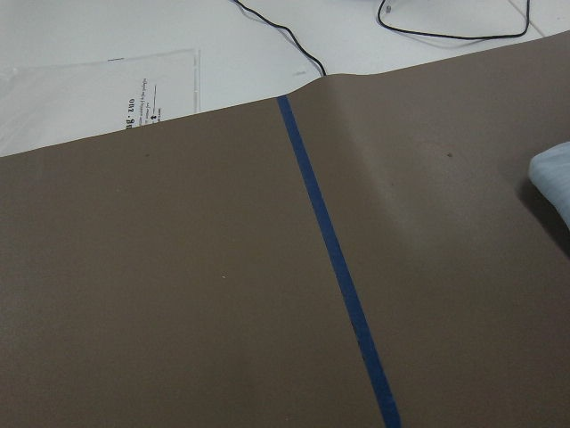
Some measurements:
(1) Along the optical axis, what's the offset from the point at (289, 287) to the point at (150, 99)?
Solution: Approx. 26.5 centimetres
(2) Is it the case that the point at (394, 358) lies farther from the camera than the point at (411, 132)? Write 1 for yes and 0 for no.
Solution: 0
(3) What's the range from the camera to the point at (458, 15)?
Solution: Approx. 62.5 centimetres
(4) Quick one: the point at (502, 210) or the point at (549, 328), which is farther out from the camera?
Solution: The point at (502, 210)
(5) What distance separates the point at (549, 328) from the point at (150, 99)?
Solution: Approx. 51.7 centimetres
